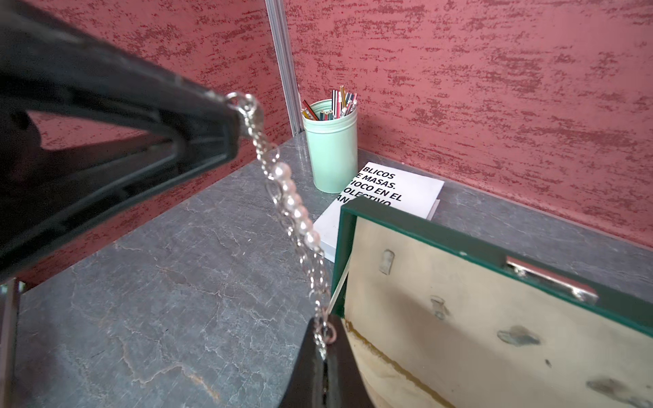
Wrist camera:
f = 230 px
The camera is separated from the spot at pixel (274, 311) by 33.1 centimeters.
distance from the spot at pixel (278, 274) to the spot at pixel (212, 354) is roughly 12.9 centimeters
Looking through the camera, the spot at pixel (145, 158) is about 6.1 centimeters away.
